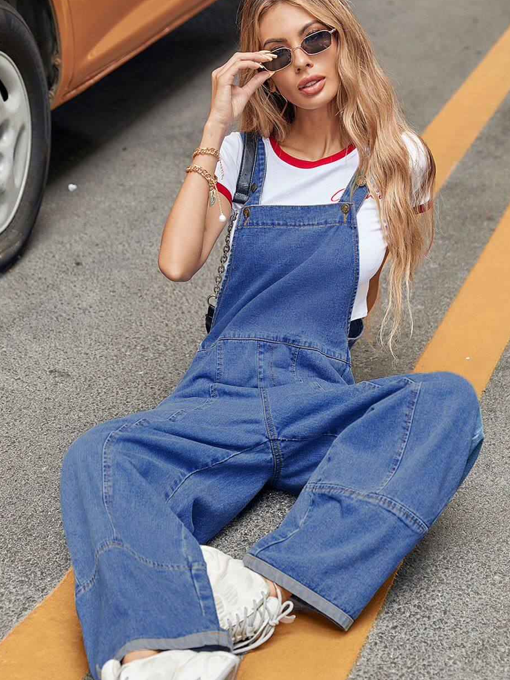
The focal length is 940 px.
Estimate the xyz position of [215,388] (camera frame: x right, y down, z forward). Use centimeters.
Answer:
(-9, 11, 222)

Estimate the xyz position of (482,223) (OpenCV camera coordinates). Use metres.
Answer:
(0.89, -0.46, 3.65)

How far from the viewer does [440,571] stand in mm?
2079

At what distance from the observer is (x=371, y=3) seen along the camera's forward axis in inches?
227

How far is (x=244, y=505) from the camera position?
7.15 ft

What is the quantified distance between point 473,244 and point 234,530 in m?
1.77

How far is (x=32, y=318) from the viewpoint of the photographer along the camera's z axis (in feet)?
10.0

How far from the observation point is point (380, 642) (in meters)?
1.90

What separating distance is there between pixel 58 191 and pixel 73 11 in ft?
2.57

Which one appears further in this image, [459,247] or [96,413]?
[459,247]

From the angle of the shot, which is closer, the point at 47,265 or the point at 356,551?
the point at 356,551

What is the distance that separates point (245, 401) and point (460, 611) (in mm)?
659

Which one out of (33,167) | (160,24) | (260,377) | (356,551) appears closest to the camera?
(356,551)

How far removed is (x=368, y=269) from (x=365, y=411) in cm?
39

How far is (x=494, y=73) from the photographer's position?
4952mm

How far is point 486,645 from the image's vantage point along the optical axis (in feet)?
6.17

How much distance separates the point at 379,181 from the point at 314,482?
765 millimetres

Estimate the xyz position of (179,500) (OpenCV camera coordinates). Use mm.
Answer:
(-160, 341, 1996)

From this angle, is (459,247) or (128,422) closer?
(128,422)

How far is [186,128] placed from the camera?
4.37m

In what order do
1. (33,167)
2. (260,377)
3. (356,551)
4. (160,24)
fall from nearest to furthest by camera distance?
(356,551) → (260,377) → (33,167) → (160,24)

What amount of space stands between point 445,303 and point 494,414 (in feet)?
2.13

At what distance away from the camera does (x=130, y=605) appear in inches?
67.2
